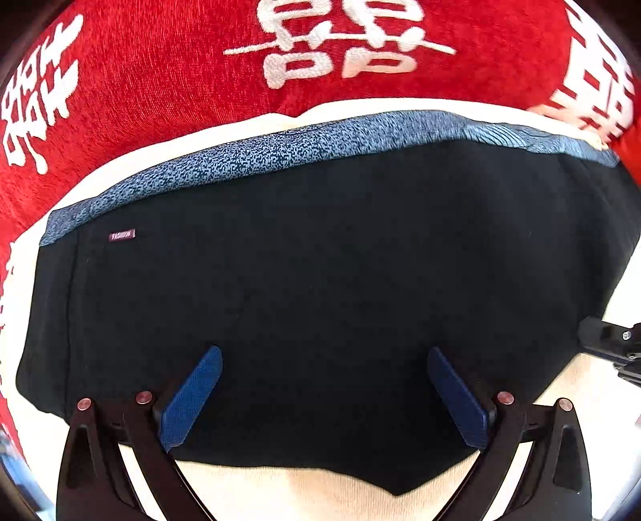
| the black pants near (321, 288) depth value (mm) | 120 |
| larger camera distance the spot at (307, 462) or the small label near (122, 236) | small label near (122, 236) |
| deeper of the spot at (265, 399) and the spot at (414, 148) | spot at (414, 148) |
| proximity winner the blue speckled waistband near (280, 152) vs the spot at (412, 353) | spot at (412, 353) |
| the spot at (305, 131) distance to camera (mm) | 144 |
